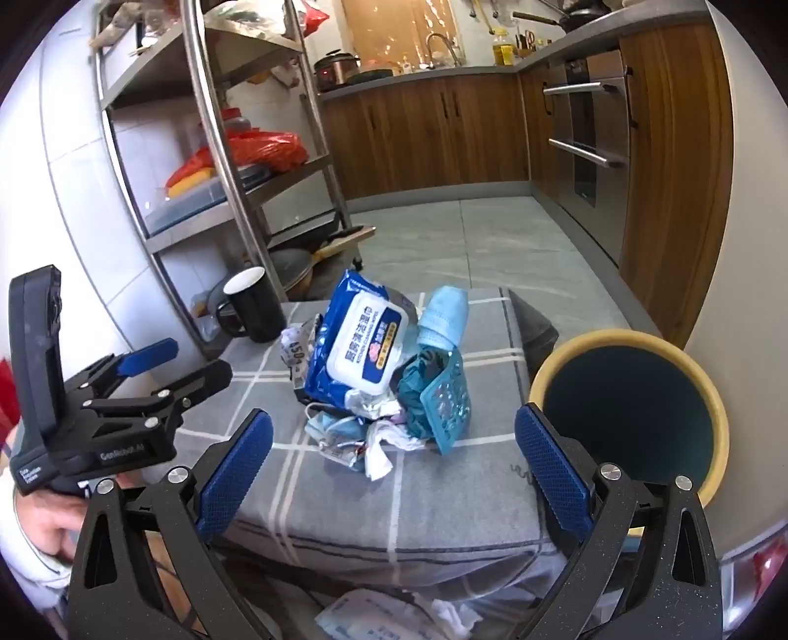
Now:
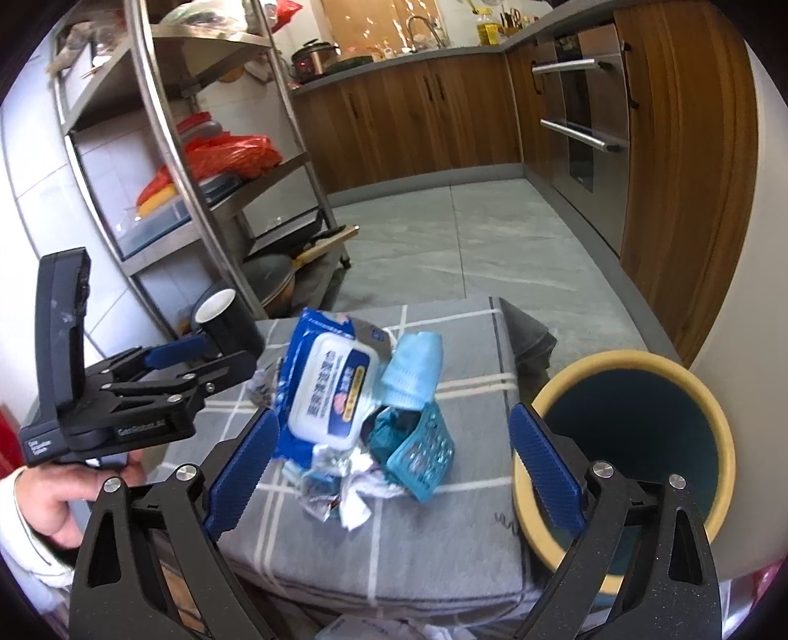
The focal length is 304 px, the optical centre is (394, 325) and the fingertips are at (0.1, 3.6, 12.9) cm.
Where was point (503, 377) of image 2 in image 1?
[513, 351]
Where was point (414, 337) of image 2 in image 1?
[447, 288]
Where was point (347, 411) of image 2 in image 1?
[380, 359]
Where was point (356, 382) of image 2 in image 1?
[389, 335]
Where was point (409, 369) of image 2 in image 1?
[442, 313]
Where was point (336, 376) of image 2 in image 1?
[372, 328]
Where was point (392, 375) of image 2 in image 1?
[427, 318]
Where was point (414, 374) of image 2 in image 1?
[446, 318]
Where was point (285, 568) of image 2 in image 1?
[302, 524]
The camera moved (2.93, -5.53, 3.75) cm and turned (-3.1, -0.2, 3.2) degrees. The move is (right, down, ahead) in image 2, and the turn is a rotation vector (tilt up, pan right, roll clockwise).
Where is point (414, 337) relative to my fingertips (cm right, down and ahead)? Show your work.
In image 1: (447, 288)
Lens distortion: small
Without the rotation = (447, 288) rotated by (3.1, 0.2, -3.2) degrees = (446, 268)
Shift in y = 268 - 337 = -69 px
Pixels from centre = 268 - 325 = -57 px
Depth = (focal length * move down - pixels from centre * move ahead) / shift = (304 * (-5.53) - (-57) * 3.75) / (-69) = (-1681.12 - (-213.75)) / (-69) = -1467.37 / (-69) = 21.3 cm
Right of the camera = (x - centre x) * depth / focal length = (414 - 394) * 21.3 / 304 = 1.4 cm
Down from the camera = (y - centre y) * depth / focal length = (337 - 325) * 21.3 / 304 = 0.8 cm
From the fingertips = (right, down, depth) - fingertips = (1.4, 0.8, 21.3) - (0.1, 3.6, 12.9) = (1.3, -2.8, 8.4) cm
Would closing now pinch that exact spot? no
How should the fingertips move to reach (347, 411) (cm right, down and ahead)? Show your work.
In image 1: (380, 359)
Lens distortion: small
Without the rotation = (380, 359) rotated by (3.1, 0.2, -3.2) degrees = (383, 343)
Shift in y = 343 - 411 = -68 px
Pixels from centre = 343 - 325 = 18 px
Depth = (focal length * move down - pixels from centre * move ahead) / shift = (304 * (-5.53) - 18 * 3.75) / (-68) = (-1681.12 - 67.5) / (-68) = -1748.62 / (-68) = 25.7 cm
Right of the camera: about -4.1 cm
Down from the camera: about 7.5 cm
From the fingertips = (right, down, depth) - fingertips = (-4.1, 7.5, 25.7) - (0.1, 3.6, 12.9) = (-4.2, 3.9, 12.8) cm
Would closing now pinch that exact spot? no
